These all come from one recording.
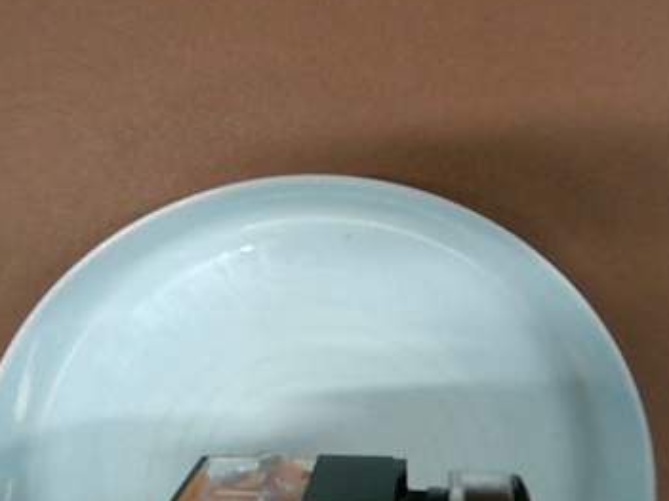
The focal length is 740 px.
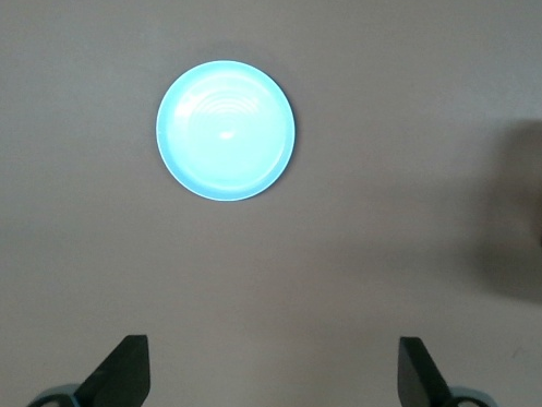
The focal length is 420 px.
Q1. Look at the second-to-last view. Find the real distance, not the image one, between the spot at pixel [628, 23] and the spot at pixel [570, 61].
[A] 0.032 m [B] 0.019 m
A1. B

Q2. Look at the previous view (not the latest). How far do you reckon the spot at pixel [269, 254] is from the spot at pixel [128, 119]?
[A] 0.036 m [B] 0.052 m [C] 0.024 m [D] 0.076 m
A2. B

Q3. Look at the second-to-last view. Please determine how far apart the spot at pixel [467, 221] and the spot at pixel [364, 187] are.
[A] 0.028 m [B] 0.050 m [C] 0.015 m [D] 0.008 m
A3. A

